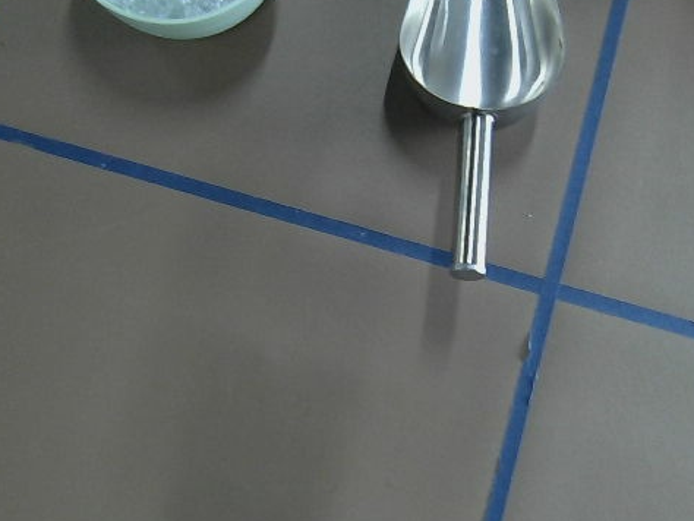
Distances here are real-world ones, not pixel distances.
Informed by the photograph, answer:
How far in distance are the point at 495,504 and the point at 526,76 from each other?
25.2 cm

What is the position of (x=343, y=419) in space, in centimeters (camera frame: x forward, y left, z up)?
(39.8, 0.2, -9.4)

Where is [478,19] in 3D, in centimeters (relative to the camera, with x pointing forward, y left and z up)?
(41.7, -8.0, 14.6)

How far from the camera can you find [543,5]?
41.4cm

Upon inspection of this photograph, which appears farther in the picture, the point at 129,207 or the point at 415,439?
the point at 129,207

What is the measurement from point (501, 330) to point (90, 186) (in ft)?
0.888

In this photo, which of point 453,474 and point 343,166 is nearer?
point 453,474

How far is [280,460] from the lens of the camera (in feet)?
1.289

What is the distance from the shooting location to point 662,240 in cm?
42.1

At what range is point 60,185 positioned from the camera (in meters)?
0.426

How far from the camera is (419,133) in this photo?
0.434m

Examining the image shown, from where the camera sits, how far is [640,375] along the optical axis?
15.93 inches

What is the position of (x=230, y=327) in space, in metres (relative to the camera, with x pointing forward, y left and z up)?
(0.409, 0.071, -0.040)

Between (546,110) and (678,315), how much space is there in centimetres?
15.1

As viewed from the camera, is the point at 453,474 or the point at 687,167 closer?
the point at 453,474

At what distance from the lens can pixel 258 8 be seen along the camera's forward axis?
0.450 m

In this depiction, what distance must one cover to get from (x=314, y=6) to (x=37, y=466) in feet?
1.100

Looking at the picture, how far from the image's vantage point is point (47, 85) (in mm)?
439

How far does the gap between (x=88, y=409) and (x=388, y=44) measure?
11.66 inches

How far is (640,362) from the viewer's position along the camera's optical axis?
406 millimetres

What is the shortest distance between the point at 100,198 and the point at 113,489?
17.7 cm
